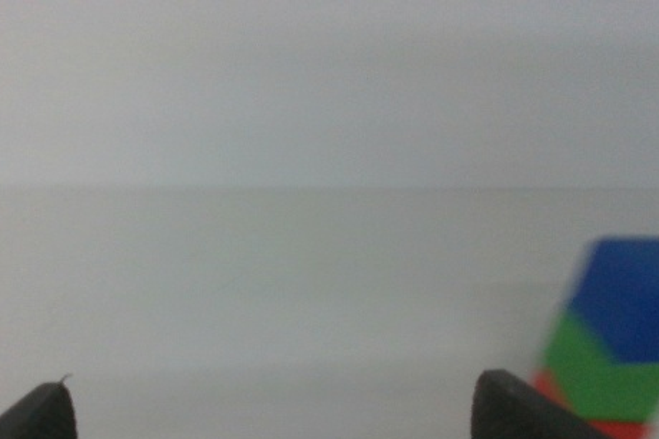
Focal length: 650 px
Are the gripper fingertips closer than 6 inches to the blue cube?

No

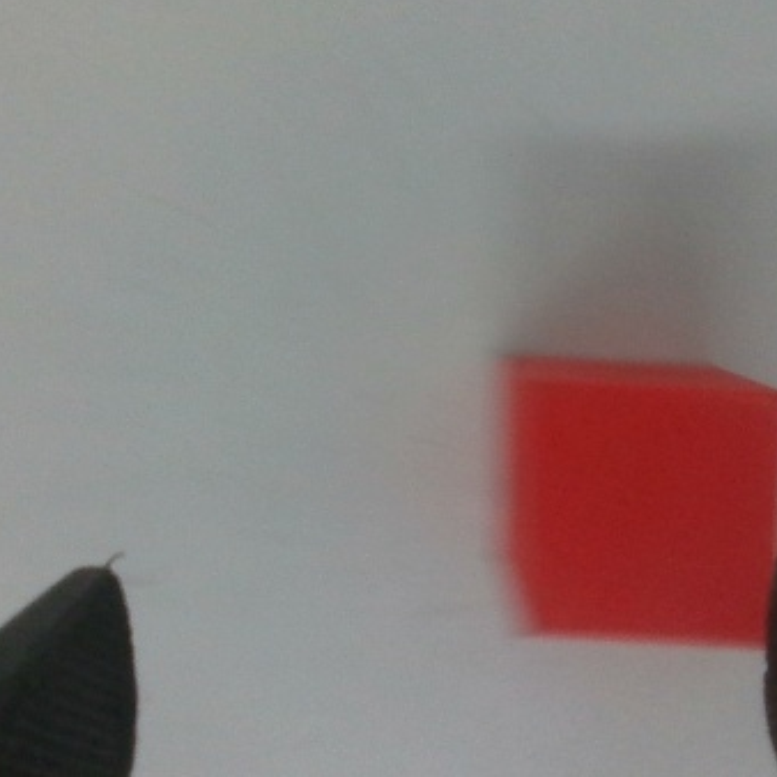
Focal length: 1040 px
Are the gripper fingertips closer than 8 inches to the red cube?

Yes

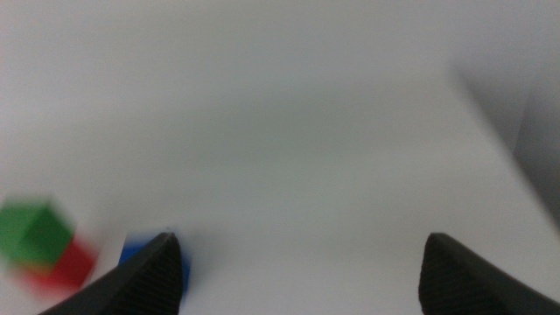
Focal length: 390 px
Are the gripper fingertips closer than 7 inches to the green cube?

No

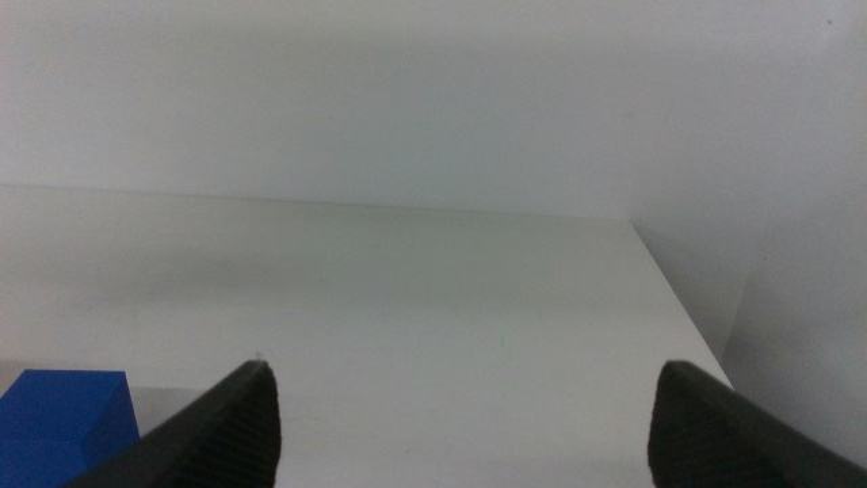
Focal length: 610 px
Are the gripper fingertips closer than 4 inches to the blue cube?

No

